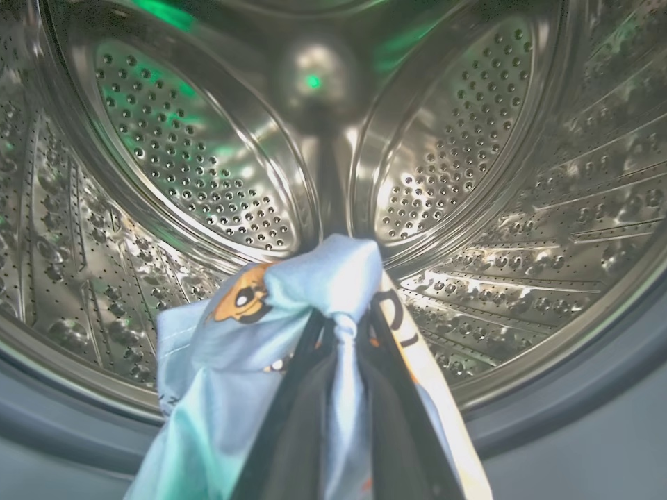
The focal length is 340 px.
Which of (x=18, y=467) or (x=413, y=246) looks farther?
(x=413, y=246)

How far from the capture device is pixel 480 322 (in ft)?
1.083

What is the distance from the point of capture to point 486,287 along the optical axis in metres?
0.348

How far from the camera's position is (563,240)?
0.972ft

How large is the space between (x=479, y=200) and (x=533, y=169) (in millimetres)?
68

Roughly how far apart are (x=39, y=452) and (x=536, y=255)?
0.372m

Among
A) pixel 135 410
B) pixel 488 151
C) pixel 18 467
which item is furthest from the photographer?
pixel 488 151

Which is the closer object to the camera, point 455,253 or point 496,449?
point 496,449

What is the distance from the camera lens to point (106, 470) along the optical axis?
0.501 ft

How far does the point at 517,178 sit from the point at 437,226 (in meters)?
0.104

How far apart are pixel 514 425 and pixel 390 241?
0.289 meters

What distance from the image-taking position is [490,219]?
1.240 ft

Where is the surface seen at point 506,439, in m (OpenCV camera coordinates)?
(0.085, 0.094, 0.162)

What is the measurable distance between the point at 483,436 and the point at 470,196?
0.280 metres

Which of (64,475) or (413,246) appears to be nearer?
(64,475)

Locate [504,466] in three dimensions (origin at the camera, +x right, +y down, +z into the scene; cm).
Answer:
(8.1, 10.4, 15.6)

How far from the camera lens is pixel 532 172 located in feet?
1.083

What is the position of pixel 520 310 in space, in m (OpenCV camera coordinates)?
(0.176, 0.058, 0.310)

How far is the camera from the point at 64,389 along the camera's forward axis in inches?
6.53

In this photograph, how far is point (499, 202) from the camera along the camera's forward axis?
1.200ft

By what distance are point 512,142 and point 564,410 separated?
0.274m

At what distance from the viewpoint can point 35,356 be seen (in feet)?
0.529

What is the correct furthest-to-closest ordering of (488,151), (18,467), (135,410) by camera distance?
(488,151), (135,410), (18,467)
